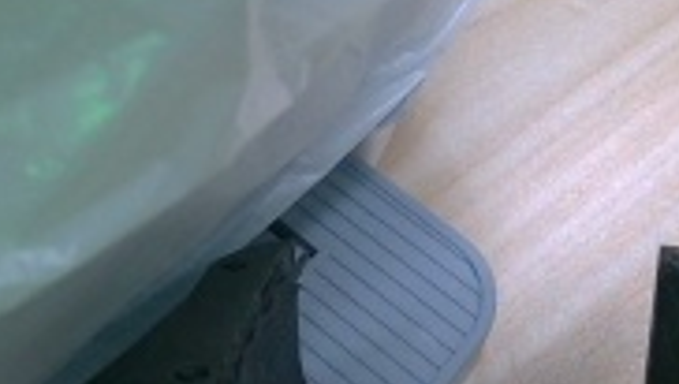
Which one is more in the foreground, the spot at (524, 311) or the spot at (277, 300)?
The spot at (277, 300)

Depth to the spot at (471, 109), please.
15.3 cm

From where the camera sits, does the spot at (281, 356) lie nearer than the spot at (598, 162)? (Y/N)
Y

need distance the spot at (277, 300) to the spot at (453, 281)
4.5 cm

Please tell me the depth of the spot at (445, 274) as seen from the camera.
12.7 cm

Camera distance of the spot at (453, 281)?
12.6 cm

